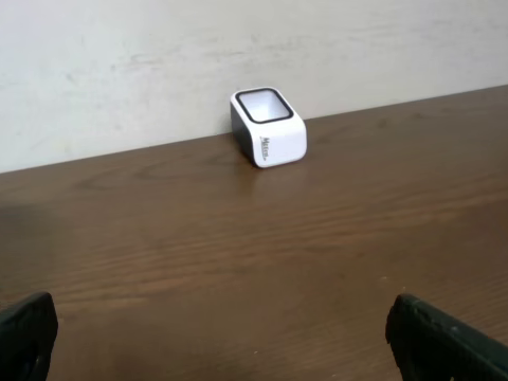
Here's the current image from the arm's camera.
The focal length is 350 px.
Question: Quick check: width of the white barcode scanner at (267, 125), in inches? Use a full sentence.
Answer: The real-world width of the white barcode scanner at (267, 125) is close to 4.2 inches.

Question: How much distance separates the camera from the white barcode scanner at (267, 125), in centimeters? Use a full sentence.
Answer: The distance between the lens and the white barcode scanner at (267, 125) is 49.6 centimeters.

